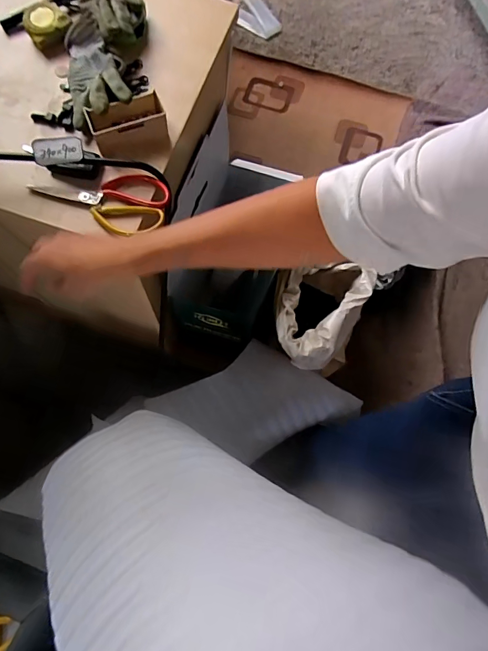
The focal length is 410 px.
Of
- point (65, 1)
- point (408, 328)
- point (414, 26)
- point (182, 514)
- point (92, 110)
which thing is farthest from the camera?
point (414, 26)

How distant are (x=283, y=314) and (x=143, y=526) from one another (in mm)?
614

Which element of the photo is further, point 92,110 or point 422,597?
point 92,110

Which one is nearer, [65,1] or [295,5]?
[65,1]

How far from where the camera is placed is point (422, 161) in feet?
0.84

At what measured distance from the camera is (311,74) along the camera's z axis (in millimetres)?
1610

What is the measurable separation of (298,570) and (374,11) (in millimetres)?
2154

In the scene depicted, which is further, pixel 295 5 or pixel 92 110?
pixel 295 5

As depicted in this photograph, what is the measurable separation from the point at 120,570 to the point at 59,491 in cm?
24.7

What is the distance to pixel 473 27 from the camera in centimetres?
177.4

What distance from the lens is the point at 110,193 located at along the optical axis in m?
0.57

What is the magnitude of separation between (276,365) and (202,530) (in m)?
0.71

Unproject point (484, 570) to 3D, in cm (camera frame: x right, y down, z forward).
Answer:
(21.8, 22.3, 37.2)

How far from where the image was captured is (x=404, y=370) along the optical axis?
4.257ft

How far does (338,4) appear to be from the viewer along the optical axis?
71.00 inches

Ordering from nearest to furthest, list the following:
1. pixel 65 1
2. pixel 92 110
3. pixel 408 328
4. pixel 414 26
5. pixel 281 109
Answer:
pixel 92 110 < pixel 65 1 < pixel 408 328 < pixel 281 109 < pixel 414 26

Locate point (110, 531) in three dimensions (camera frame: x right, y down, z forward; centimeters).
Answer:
(-15.3, 23.6, 45.7)

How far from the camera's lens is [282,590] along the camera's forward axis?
366mm

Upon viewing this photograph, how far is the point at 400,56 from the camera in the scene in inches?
67.05

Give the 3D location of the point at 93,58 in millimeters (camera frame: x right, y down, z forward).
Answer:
(-226, -399, 605)

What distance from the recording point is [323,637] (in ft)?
1.10

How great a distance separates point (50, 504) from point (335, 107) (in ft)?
5.21

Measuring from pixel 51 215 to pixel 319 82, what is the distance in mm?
1383
